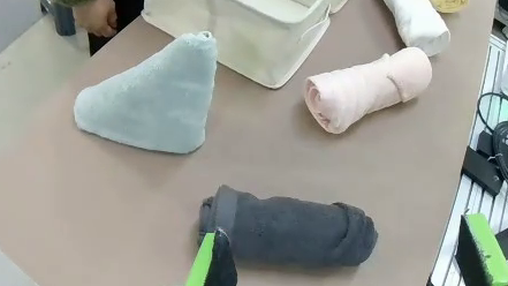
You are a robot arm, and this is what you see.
<question>The dark grey roll located at x=275, y=230 less wide than 10cm?</question>
<answer>yes</answer>
<question>What would the dark grey roll located at x=275, y=230 measure tip to tip?</question>
<answer>20.6cm</answer>
<question>Please estimate how far the pink roll located at x=340, y=96 lies from the dark grey roll located at x=275, y=230.</question>
<answer>21.6cm</answer>
<question>Say which is more distant from the camera: the pink roll located at x=340, y=96 or the dark grey roll located at x=275, y=230.</question>
<answer>the pink roll</answer>
